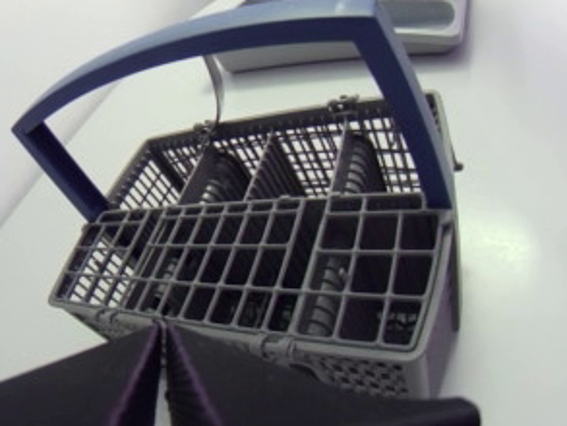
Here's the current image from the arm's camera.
Of the spot at pixel (531, 165) and the basket at (237, 266), is the latter farther from the camera? Yes or no?

No

At what distance from the camera does the spot at pixel (86, 316) appear?

22.4cm

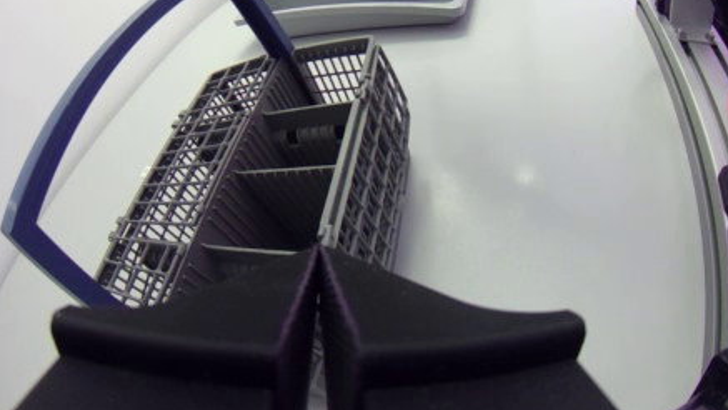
Of the spot at pixel (99, 112) and the spot at pixel (473, 39), is the latter farther from the camera? Yes or no?

No

At what distance from the camera does the spot at pixel (435, 25) appear?

43.2cm

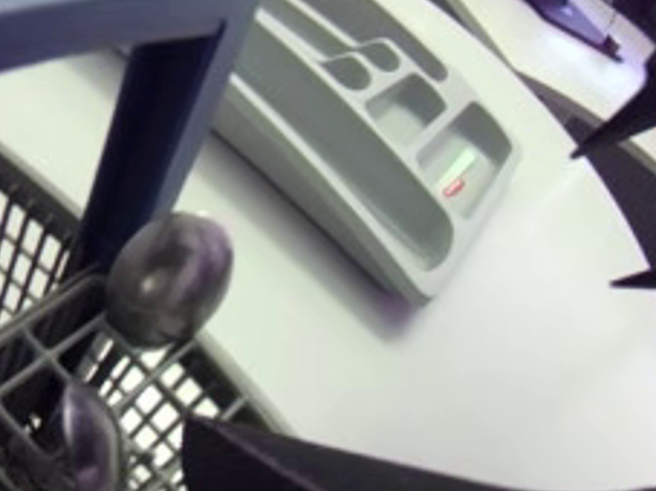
Of the spot at pixel (203, 157) and the spot at pixel (284, 402), is the latter farther from the camera? Yes or no?

No

At what distance from the camera does the spot at pixel (264, 154) appear?

39.8cm

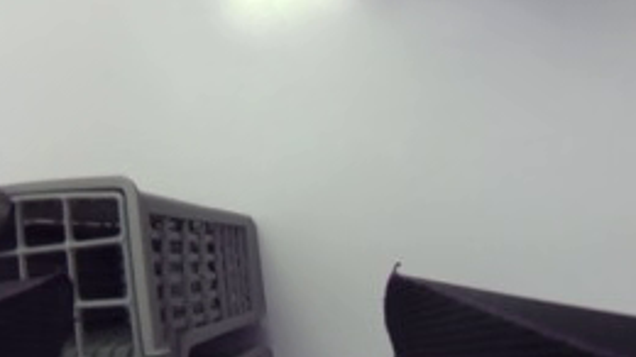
Of the spot at pixel (189, 311) and the spot at pixel (47, 125), is the latter farther from the camera? Yes or no?

Yes

At what distance from the camera does the spot at pixel (238, 138) appear?

26.9cm

